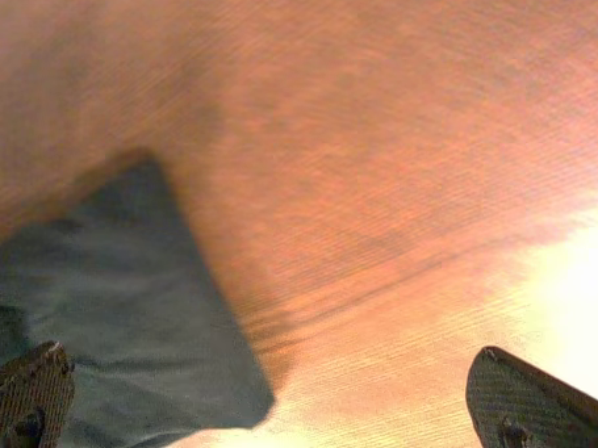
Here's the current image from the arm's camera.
forward reach from the gripper tips to the dark cloth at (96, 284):
19.9 cm
L/R of the dark cloth w.r.t. gripper:
Left
